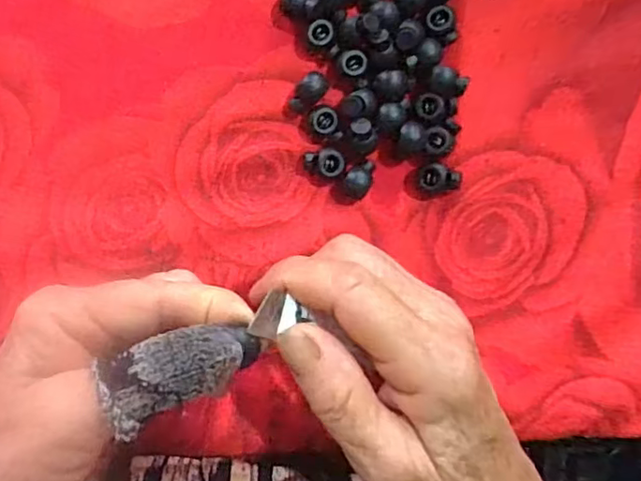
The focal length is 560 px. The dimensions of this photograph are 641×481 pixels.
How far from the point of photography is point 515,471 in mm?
216

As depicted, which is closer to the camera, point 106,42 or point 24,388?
point 24,388

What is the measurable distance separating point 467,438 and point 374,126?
13.2 centimetres

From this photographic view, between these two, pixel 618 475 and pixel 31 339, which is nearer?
pixel 31 339

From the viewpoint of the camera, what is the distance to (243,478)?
9.73 inches

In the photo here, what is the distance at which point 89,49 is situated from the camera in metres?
0.236

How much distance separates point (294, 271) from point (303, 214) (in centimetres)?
6.7

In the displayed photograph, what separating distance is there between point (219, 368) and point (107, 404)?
35 millimetres

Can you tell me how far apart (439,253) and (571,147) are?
7.8cm

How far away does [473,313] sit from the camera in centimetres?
27.8

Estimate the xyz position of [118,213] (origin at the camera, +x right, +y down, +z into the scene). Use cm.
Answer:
(-9.3, -1.3, 24.8)

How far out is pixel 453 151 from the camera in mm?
268

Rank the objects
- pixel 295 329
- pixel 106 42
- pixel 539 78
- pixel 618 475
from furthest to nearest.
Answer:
pixel 618 475
pixel 539 78
pixel 106 42
pixel 295 329

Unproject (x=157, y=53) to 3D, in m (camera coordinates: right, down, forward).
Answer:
(-0.074, -0.085, 0.243)

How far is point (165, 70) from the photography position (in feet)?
0.805

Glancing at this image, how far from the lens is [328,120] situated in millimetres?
255

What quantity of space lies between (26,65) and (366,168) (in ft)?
0.534

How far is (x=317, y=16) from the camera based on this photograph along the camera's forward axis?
245mm

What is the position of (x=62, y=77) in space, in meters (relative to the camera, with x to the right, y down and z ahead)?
(-0.117, -0.074, 0.236)

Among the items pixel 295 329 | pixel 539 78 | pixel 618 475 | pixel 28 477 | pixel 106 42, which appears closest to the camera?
pixel 28 477

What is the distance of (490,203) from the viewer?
0.274 metres

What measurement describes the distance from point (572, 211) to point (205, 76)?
0.589 ft

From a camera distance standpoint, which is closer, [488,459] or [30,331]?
[30,331]
